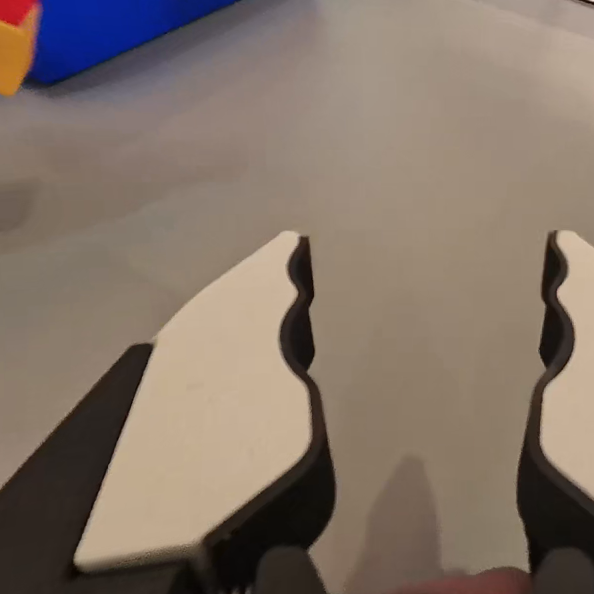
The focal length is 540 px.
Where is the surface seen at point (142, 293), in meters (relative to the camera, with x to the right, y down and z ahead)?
(-0.064, -0.003, 0.275)

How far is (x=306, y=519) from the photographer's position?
0.248 feet

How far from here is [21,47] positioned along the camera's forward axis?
249 mm

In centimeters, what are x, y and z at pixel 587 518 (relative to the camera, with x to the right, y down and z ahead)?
(3.6, 2.7, 6.0)

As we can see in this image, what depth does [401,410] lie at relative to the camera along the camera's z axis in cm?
21.3

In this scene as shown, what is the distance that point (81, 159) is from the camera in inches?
13.76

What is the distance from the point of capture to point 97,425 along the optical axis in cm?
8.6

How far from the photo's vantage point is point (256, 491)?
0.071m

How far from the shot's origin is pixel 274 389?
0.085m

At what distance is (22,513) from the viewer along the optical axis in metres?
0.076

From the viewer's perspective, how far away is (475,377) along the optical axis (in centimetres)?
21.6
